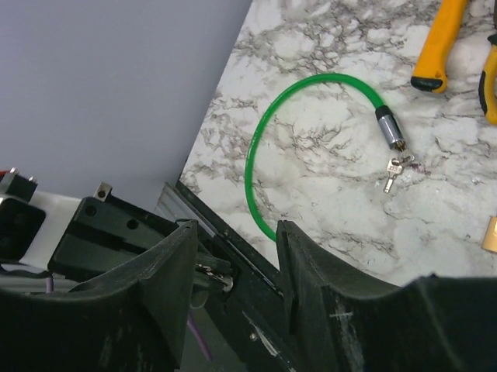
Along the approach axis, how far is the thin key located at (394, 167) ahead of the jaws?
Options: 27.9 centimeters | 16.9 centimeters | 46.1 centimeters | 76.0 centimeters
16.9 centimeters
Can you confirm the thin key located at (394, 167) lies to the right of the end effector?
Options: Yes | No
Yes
